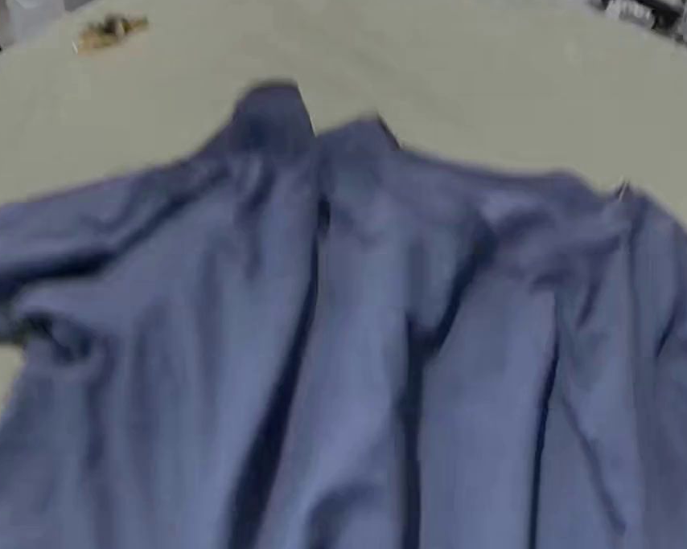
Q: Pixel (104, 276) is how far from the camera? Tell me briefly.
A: Estimated at 21.0 cm.
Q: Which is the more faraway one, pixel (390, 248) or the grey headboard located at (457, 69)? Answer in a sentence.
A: I'd need a view that shows the grey headboard, and this one doesn't.
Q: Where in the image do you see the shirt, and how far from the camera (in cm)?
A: (376, 407), 16.4 cm
